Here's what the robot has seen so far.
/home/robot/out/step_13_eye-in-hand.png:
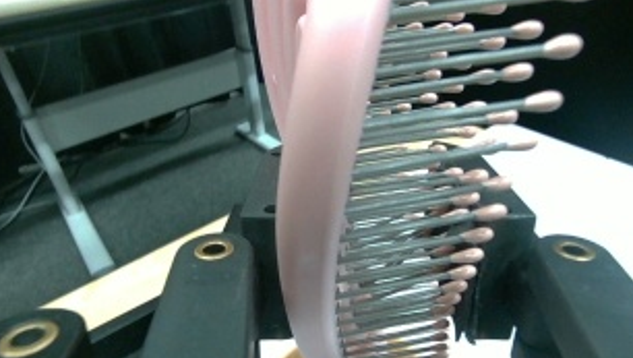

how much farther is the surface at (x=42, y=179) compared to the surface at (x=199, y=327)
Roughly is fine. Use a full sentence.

Relative to the camera, the surface at (x=42, y=179) is deeper than the surface at (x=199, y=327) by 1.7 metres.

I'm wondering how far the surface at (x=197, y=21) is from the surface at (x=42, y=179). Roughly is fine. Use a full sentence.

As the crow flies, the surface at (x=42, y=179) to the surface at (x=197, y=21) is 0.8 metres.

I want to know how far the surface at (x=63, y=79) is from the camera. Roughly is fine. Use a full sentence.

The picture puts the surface at (x=63, y=79) at a depth of 1.5 metres.

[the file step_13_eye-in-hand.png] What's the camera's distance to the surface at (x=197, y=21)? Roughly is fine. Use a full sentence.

The distance from the camera to the surface at (x=197, y=21) is 1.8 metres.

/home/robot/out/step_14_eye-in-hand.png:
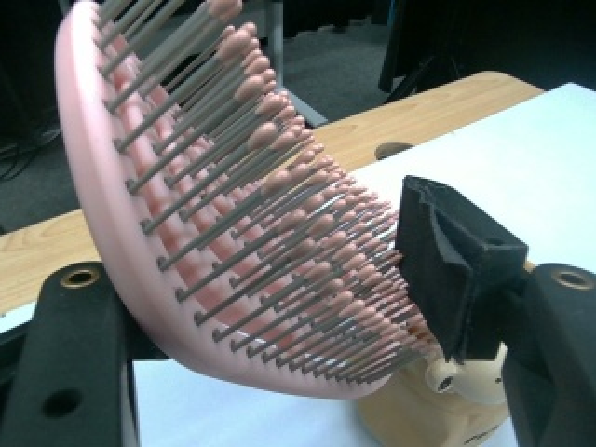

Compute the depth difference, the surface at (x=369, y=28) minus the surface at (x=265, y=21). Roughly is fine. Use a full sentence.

Seen from the camera, the surface at (x=369, y=28) lies further off than the surface at (x=265, y=21) by about 0.8 metres.

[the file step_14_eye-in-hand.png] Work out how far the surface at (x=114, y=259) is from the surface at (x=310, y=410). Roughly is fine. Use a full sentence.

As the crow flies, the surface at (x=114, y=259) to the surface at (x=310, y=410) is 0.2 metres.

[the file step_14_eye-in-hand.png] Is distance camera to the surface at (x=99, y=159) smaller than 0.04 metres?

no

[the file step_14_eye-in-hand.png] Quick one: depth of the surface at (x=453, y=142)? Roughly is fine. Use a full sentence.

Looking through the camera, the surface at (x=453, y=142) is about 0.4 metres away.

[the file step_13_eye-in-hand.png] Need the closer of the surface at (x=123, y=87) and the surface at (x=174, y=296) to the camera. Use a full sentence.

Depth-wise, of the surface at (x=123, y=87) and the surface at (x=174, y=296), the nearer is the surface at (x=174, y=296).

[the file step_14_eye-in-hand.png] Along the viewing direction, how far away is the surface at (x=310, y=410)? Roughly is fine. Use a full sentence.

The camera sees the surface at (x=310, y=410) at a depth of 0.2 metres.

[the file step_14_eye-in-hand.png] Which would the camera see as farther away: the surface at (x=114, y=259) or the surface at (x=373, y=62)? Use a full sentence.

Between the surface at (x=373, y=62) and the surface at (x=114, y=259), the one that lies farther from the camera is the surface at (x=373, y=62).

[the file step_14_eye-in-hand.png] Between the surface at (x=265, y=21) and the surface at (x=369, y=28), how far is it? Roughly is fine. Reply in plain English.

Straight-line distance, the surface at (x=369, y=28) to the surface at (x=265, y=21): 1.0 metres.

